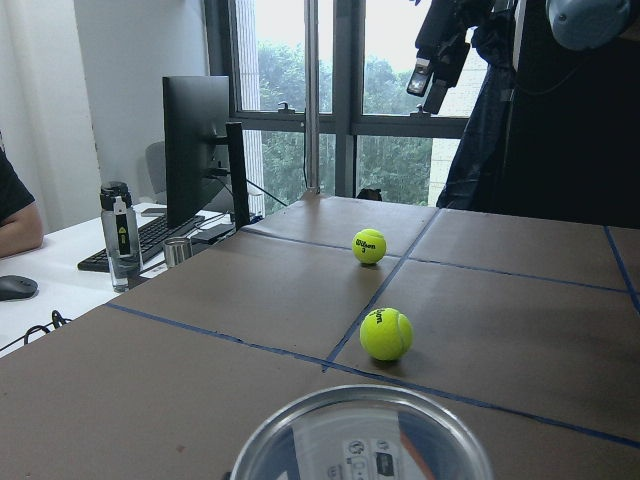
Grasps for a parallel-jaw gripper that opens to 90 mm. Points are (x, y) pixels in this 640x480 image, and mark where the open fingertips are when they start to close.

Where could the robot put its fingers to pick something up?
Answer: [[351, 331], [420, 340]]

